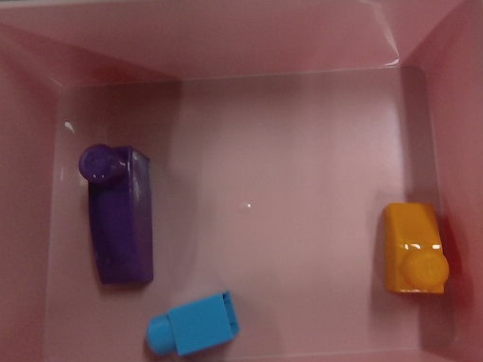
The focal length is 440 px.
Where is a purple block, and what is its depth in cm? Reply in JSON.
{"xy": [116, 171], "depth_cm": 29.7}
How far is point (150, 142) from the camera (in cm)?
35.0
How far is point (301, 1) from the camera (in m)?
0.277
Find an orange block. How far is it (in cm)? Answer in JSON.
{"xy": [416, 264], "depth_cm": 27.3}
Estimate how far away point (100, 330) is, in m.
0.321
